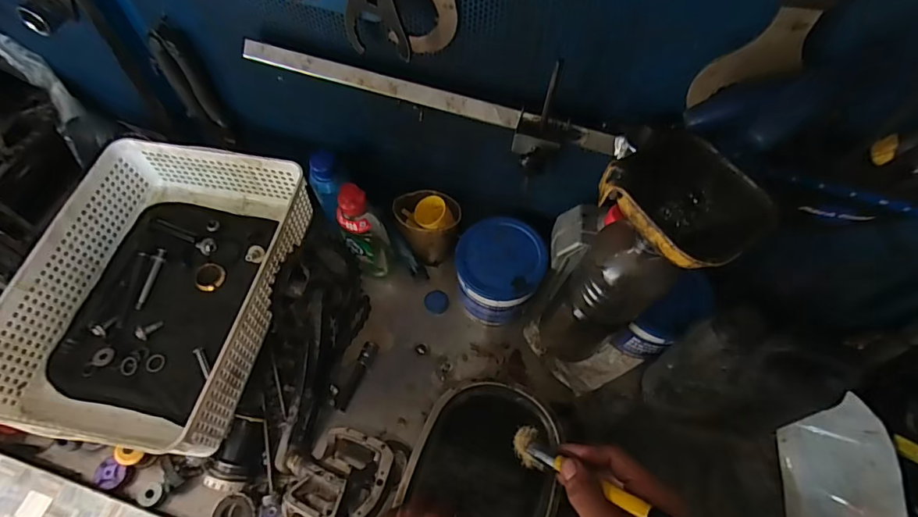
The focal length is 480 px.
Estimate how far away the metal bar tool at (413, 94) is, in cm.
44.4
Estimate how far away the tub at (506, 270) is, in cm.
58.6
